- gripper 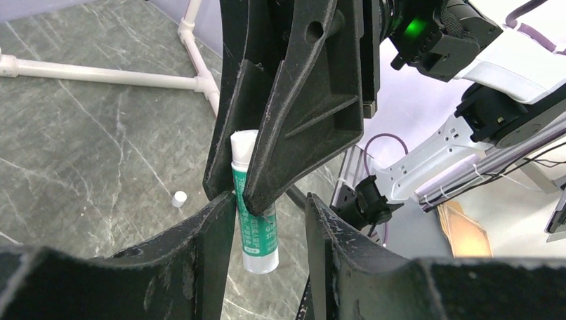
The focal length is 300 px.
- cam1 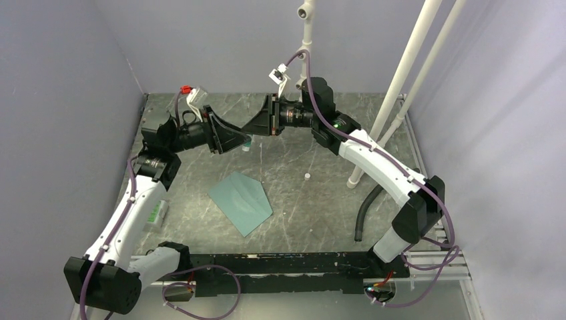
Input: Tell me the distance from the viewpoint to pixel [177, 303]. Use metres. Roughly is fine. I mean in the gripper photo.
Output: 0.06m.
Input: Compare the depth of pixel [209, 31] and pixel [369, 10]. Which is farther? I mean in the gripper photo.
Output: Pixel [209, 31].
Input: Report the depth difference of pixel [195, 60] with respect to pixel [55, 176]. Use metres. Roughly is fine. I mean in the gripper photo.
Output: 0.28m.
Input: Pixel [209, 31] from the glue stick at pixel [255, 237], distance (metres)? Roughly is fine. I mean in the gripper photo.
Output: 0.82m.
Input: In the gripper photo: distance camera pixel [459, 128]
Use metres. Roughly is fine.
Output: 0.46m.
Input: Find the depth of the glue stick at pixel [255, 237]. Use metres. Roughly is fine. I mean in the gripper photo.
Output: 0.14m.
